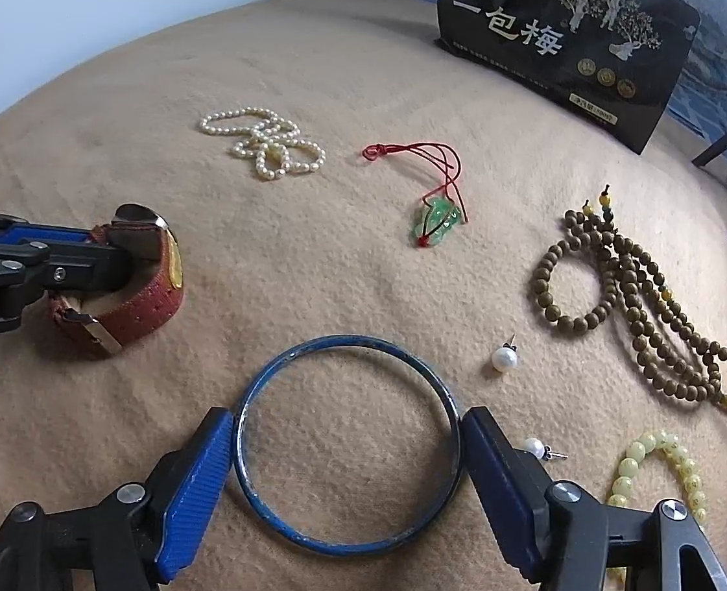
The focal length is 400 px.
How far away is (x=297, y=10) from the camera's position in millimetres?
385

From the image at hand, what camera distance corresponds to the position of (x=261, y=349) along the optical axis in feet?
0.428

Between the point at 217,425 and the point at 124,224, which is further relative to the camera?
the point at 124,224

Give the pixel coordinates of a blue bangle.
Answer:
[344,542]

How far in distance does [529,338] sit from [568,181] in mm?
129

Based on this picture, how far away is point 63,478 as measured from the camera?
0.093m

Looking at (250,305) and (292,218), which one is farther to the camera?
(292,218)

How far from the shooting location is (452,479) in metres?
0.107

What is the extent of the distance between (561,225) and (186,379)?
18.6 cm

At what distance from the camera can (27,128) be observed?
211 millimetres

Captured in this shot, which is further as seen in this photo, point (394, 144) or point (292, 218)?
point (394, 144)

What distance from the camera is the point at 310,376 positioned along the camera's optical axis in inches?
4.98

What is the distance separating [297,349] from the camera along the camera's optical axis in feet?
0.424

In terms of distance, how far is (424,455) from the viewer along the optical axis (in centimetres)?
11.4

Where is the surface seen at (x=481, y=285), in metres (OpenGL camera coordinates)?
(0.047, 0.004, -0.156)

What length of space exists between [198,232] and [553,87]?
0.315 metres

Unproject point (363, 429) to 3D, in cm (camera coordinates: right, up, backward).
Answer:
(0.0, -4.1, -11.7)

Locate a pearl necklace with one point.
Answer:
[265,139]

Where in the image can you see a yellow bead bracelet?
(655, 464)

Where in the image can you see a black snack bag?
(563, 27)

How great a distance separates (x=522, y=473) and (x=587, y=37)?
350 mm
